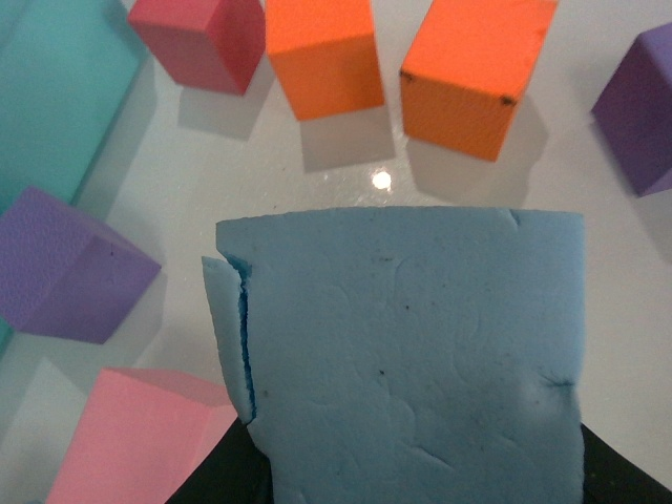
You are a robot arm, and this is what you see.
<question>Is the surface at (335,341) in front of the surface at (119,476), as seen from the camera?
(A) No
(B) Yes</question>
<answer>B</answer>
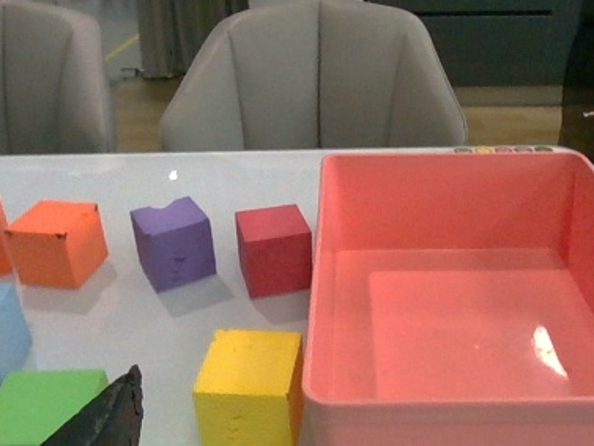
<question>Is the surface at (388,70) in front of the surface at (84,293), as seen from the camera?
(A) No
(B) Yes</question>
<answer>A</answer>
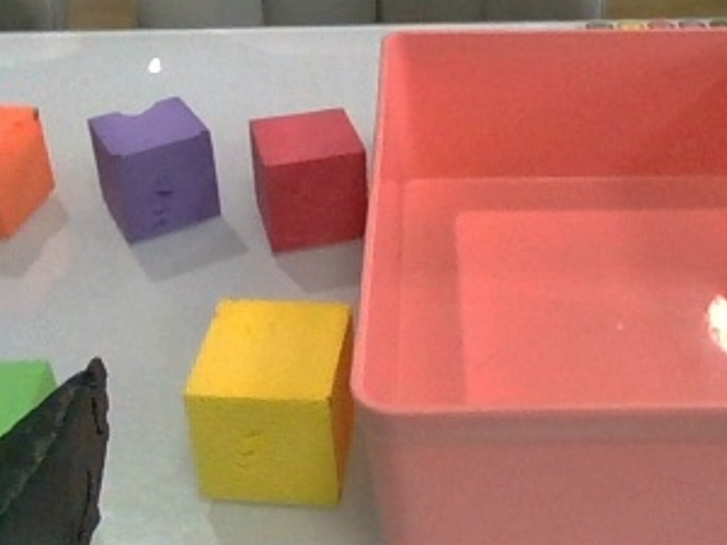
<question>Is the surface at (323,146) in front of the surface at (369,291), as seen from the camera?
(A) No
(B) Yes</question>
<answer>A</answer>
